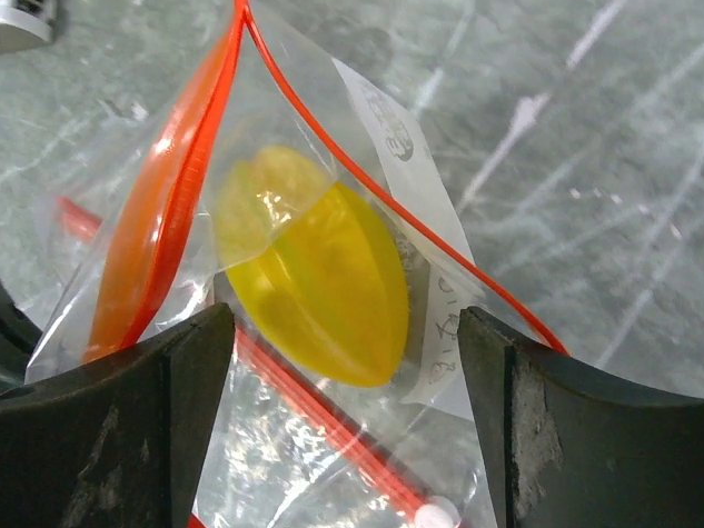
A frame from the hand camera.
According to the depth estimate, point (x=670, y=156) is 142 mm from the camera.
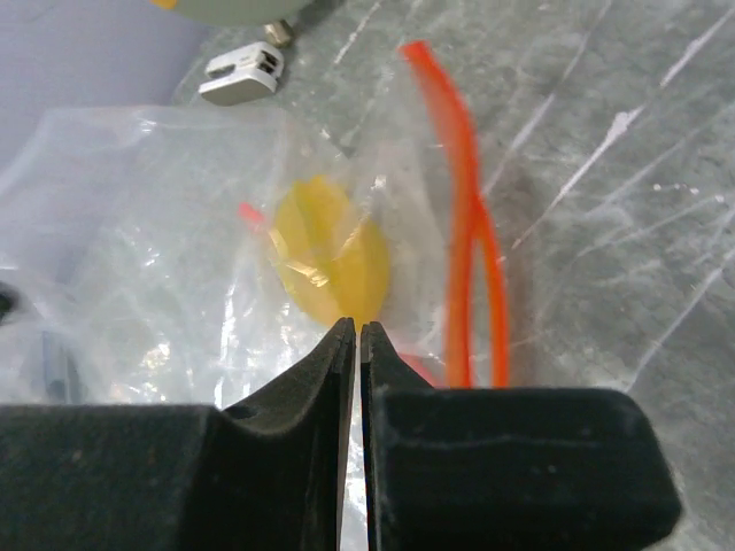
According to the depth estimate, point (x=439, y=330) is 237 mm from the camera.
